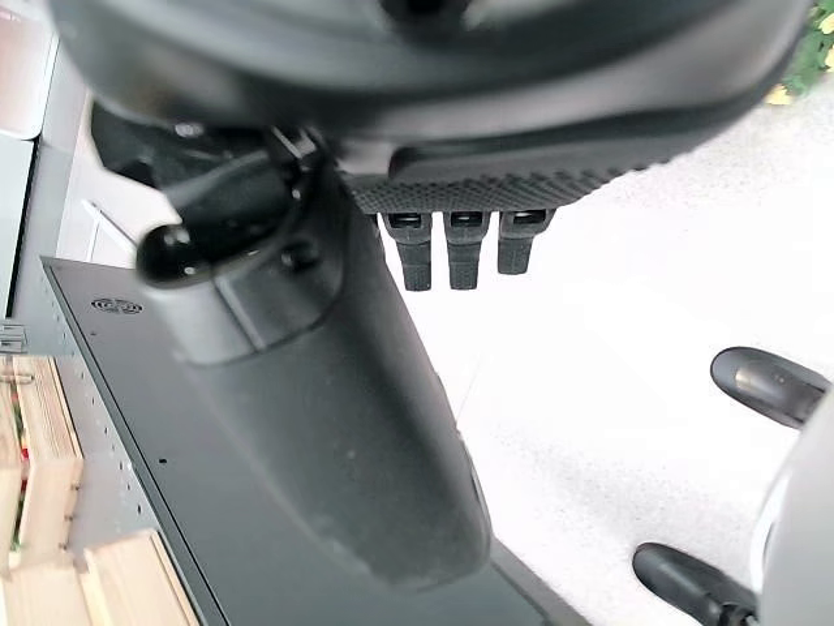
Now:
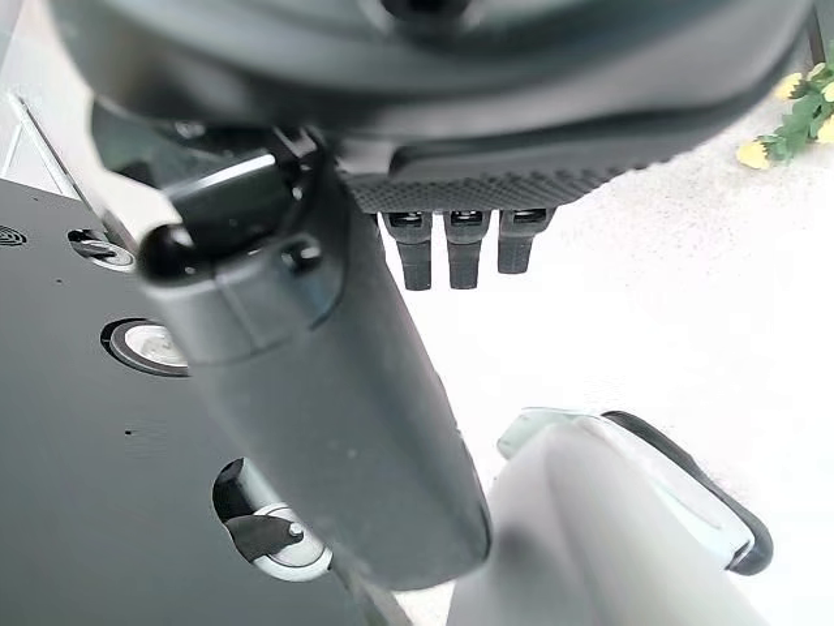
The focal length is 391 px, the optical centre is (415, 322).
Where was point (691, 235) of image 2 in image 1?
[737, 173]
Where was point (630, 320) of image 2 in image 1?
[699, 256]
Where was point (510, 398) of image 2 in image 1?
[600, 351]
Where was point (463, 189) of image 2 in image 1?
on the gripper
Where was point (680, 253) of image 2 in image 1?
[732, 190]
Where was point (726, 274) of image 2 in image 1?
[778, 197]
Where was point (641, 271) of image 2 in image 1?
[700, 213]
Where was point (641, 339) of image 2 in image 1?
[714, 270]
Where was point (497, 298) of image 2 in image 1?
[568, 267]
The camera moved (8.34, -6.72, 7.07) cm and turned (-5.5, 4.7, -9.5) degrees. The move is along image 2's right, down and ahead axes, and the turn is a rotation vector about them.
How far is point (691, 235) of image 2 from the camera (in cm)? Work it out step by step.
In image 1: (737, 173)
Lens distortion: small
With the camera's turn undone = (737, 173) rotated by (5.5, -4.7, 9.5) degrees = (718, 192)
Disparity in y = 192 − 235 = -43 px
Pixels from centre = 192 − 322 = -130 px
Depth = (focal length × move down − pixels from centre × move ahead) ÷ disparity = (391 × (-6.72) − (-130) × 7.07) ÷ (-43) = (-2627.52 − (-919.1)) ÷ (-43) = -1708.42 ÷ (-43) = 39.7 cm
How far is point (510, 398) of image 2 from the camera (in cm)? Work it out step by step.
In image 1: (600, 351)
Lens distortion: small
With the camera's turn undone = (600, 351) rotated by (5.5, -4.7, 9.5) degrees = (557, 340)
Disparity in y = 340 − 398 = -58 px
Pixels from centre = 340 − 322 = 18 px
Depth = (focal length × move down − pixels from centre × move ahead) ÷ disparity = (391 × (-6.72) − 18 × 7.07) ÷ (-58) = (-2627.52 − 127.26) ÷ (-58) = -2754.78 ÷ (-58) = 47.5 cm
